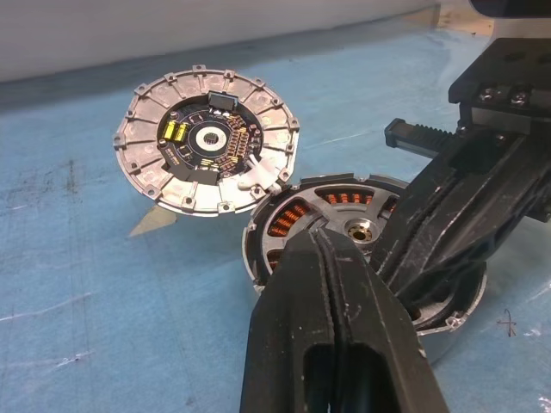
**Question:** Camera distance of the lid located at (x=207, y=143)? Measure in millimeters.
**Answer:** Looks like 177 millimeters.

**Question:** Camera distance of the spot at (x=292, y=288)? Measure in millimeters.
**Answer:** Looks like 71 millimeters.

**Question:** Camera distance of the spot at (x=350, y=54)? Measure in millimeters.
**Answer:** Looks like 465 millimeters.

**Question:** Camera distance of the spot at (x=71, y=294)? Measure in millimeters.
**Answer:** Looks like 165 millimeters.

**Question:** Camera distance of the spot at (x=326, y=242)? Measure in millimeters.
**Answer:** Looks like 84 millimeters.

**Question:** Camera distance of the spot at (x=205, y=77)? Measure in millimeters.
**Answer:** Looks like 189 millimeters.

